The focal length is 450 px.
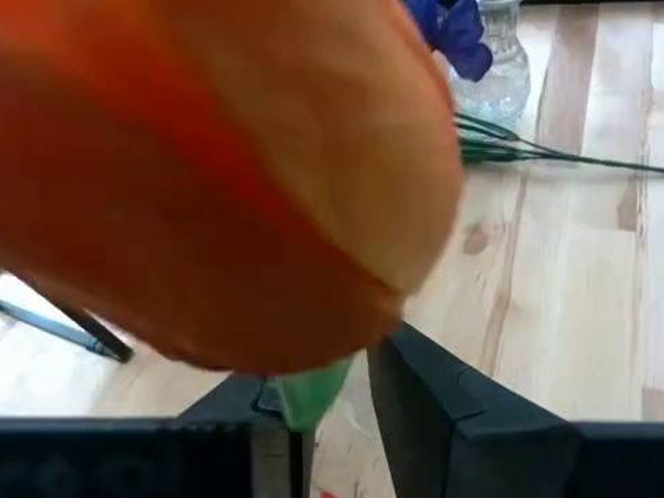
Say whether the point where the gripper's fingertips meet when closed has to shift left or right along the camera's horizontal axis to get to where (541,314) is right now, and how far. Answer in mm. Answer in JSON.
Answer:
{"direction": "right", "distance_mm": 145}

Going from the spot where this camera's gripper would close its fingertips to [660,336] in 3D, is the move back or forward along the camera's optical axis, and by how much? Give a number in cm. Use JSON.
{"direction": "forward", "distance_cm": 19.2}

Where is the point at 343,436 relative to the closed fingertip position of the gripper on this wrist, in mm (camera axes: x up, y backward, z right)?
(-104, -184, 3)

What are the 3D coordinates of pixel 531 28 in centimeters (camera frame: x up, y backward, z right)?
(27.0, -56.0, 24.4)

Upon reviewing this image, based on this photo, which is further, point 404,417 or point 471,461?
point 404,417

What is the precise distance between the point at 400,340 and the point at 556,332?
27.2cm

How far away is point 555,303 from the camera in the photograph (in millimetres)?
329

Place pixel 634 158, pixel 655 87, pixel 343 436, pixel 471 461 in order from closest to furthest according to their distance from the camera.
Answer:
1. pixel 471 461
2. pixel 343 436
3. pixel 634 158
4. pixel 655 87

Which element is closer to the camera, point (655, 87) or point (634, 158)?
point (634, 158)

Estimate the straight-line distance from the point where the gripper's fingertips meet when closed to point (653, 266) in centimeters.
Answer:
32.2

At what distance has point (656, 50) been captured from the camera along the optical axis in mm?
493

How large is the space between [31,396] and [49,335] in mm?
57

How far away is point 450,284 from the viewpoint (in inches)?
13.96

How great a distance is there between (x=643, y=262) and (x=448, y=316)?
148mm

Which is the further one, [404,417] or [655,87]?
[655,87]

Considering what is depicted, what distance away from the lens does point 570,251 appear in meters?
0.355

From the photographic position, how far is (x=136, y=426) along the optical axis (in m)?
0.034

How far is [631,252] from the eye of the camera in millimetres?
345

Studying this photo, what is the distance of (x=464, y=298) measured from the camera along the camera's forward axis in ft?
1.131

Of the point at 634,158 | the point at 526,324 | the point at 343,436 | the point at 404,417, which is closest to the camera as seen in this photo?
the point at 404,417

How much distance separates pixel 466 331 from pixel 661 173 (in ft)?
0.738

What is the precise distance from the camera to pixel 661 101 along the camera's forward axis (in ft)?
1.449

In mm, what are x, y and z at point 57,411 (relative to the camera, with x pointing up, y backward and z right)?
(-128, -337, -216)

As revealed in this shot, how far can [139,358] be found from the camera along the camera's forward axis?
35.6cm

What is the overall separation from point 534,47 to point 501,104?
6.96 inches

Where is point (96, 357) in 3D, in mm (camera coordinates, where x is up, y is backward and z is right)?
(-91, -364, -198)

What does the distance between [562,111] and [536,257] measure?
18.9 cm
